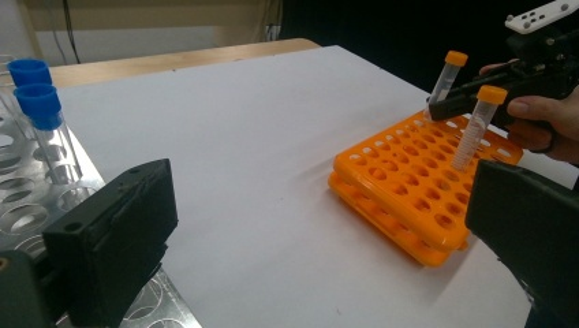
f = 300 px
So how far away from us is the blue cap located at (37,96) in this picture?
around 14.7 cm

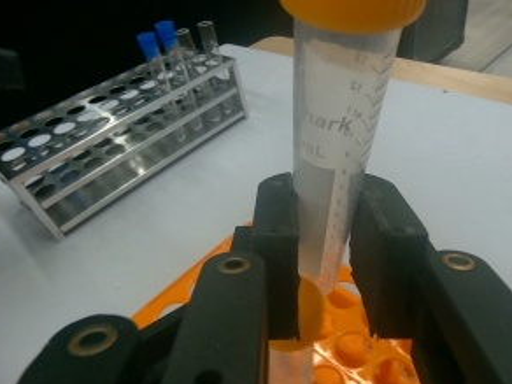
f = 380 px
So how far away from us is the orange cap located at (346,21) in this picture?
around 5.7 cm

